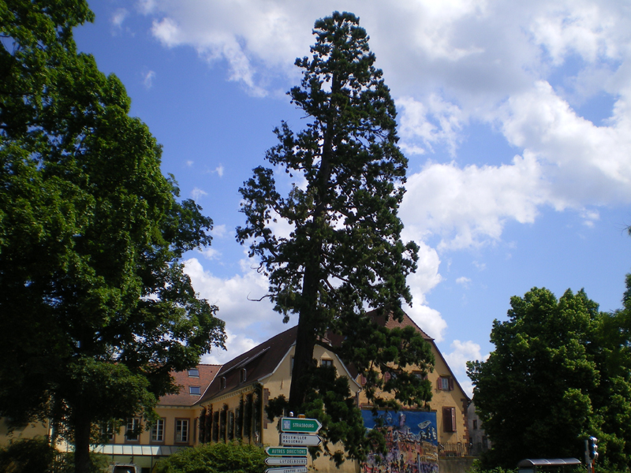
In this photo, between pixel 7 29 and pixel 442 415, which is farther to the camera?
pixel 442 415

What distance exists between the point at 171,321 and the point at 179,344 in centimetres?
123

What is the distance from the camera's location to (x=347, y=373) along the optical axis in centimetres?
3581

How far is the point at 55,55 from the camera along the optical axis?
59.2ft

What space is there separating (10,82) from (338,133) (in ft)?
42.1

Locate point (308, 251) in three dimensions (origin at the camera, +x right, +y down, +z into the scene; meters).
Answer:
(-0.27, 0.59, 21.48)

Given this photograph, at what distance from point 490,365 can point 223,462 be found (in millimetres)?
18051

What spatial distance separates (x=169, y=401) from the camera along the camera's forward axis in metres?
49.5

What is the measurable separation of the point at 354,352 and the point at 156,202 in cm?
943

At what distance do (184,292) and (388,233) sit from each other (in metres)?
9.39

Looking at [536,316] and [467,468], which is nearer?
[536,316]

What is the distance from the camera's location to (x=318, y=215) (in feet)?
74.4

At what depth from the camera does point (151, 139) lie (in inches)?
766

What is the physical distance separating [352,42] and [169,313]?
1498 centimetres

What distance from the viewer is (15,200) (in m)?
14.7

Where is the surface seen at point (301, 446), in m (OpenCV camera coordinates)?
(-0.33, 5.01, 12.64)

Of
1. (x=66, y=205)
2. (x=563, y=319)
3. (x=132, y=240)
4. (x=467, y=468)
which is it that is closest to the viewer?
(x=66, y=205)

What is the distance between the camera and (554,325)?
99.7 ft

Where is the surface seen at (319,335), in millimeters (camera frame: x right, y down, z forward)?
(144, 4015, 21516)

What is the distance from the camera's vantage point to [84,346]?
71.7 feet

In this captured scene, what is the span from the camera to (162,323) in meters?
22.3

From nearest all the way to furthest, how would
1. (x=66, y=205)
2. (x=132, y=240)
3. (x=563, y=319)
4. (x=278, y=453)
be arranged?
(x=278, y=453)
(x=66, y=205)
(x=132, y=240)
(x=563, y=319)

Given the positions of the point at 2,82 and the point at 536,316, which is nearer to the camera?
the point at 2,82
